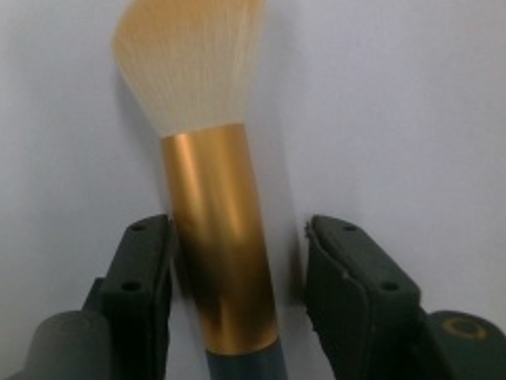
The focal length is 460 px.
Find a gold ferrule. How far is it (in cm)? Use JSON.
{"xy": [213, 192], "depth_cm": 7.8}
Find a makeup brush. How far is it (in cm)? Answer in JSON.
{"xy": [187, 30], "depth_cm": 7.7}
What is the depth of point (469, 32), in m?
0.10
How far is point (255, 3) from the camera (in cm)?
7.6
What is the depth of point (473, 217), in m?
0.11
